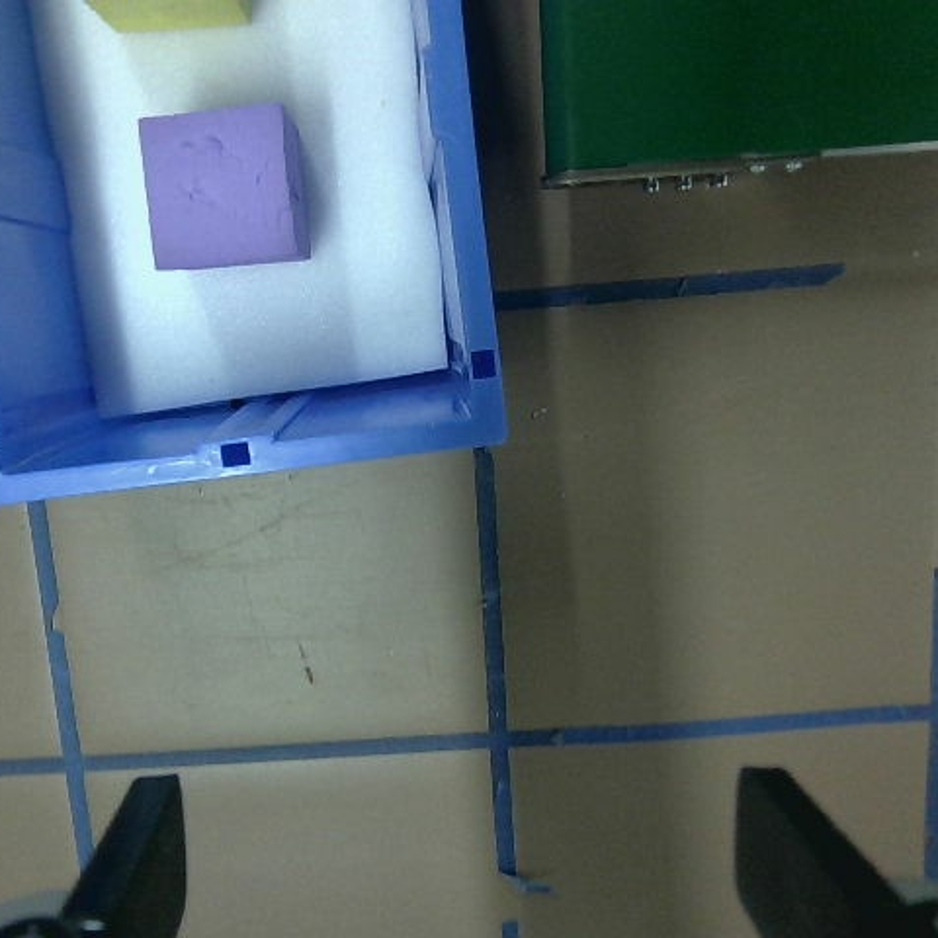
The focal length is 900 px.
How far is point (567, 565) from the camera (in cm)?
49.2
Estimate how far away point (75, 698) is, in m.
0.52
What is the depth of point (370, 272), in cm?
43.2
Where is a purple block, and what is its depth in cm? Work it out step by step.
Position in the image: (223, 186)
Edge pixels: (215, 110), (233, 265)
Apparent span = sqrt((233 - 215)^2 + (265 - 110)^2) = 156 px
Physical span ≈ 6.2 cm
Distance from the camera = focal length * physical span / apparent span = 900 * 6.2 / 156 = 35.8 cm
